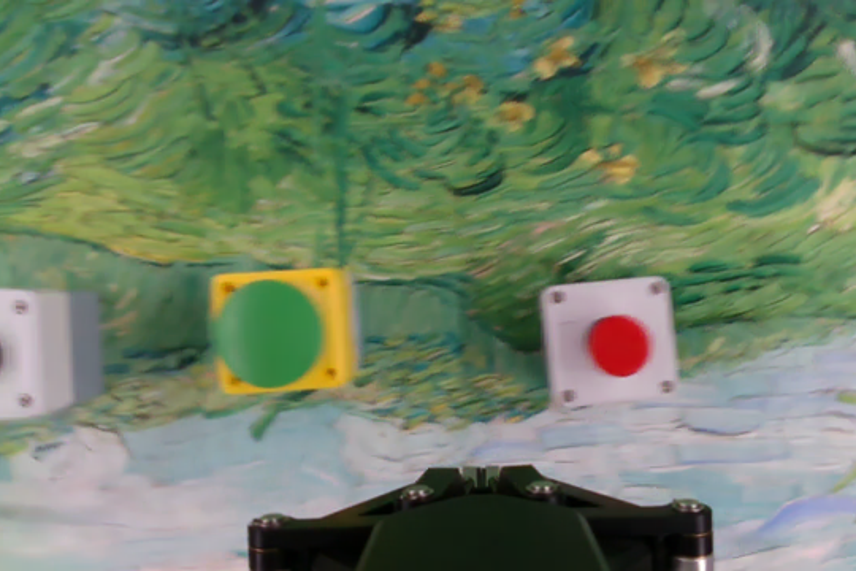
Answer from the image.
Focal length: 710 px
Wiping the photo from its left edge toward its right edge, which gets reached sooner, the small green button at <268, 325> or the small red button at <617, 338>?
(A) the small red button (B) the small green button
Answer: (B)
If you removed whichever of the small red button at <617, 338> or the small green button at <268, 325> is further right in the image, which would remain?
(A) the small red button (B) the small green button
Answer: (B)
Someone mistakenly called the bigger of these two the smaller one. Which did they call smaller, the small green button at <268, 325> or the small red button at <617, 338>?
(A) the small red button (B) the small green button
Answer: (B)
